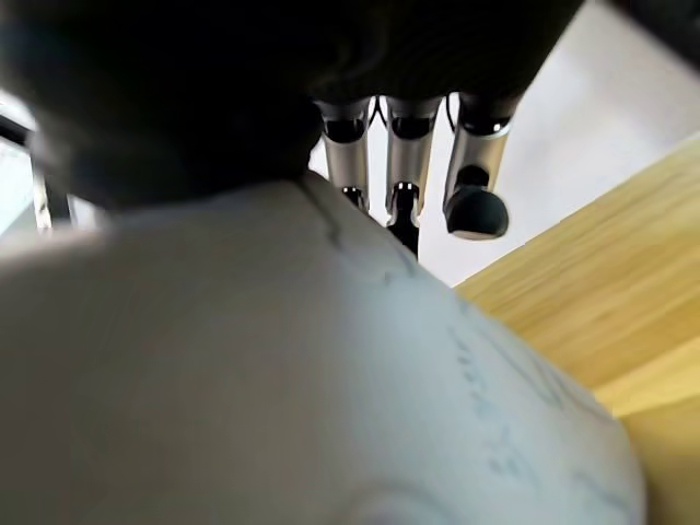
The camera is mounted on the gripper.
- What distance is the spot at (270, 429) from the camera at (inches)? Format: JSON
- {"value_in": 2.4}
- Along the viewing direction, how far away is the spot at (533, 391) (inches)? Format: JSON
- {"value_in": 3.3}
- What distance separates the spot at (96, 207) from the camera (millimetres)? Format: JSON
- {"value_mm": 63}
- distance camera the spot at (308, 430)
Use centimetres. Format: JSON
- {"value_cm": 6.2}
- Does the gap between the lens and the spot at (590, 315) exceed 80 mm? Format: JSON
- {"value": true}
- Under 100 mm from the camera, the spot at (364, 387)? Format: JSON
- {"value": true}
